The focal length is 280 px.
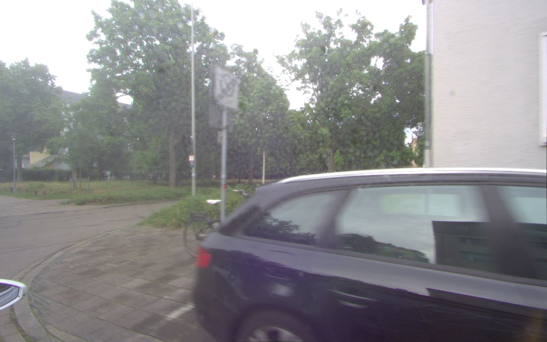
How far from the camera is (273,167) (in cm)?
6226

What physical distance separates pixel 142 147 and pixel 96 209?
787 inches

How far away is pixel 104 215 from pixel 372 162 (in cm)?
3677

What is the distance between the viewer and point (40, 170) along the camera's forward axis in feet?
124

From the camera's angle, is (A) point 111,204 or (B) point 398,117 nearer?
(A) point 111,204

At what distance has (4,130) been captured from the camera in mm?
25466

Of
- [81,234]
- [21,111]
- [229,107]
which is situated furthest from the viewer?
[21,111]

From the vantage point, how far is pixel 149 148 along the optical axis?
28.7 metres

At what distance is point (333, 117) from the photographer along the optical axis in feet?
66.2

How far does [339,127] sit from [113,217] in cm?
1868

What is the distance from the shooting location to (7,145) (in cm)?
2601

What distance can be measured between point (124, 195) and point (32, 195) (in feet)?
22.9

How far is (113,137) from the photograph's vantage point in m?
32.6

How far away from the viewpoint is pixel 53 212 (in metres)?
12.7

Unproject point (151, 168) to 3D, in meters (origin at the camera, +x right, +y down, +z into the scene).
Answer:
(-11.91, -0.78, 27.30)

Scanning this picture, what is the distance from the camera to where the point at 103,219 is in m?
10.3

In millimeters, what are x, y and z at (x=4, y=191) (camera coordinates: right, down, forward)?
(-19971, 1098, 20720)

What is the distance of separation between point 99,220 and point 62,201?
7.97 m

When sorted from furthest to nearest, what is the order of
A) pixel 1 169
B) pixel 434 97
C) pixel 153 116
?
pixel 1 169 > pixel 153 116 > pixel 434 97

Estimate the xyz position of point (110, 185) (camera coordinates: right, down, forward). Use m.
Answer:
(-14.50, 0.82, 24.89)

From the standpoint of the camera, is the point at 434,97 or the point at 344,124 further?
the point at 344,124

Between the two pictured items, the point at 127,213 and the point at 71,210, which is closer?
the point at 127,213

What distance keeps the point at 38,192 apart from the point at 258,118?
53.6 feet
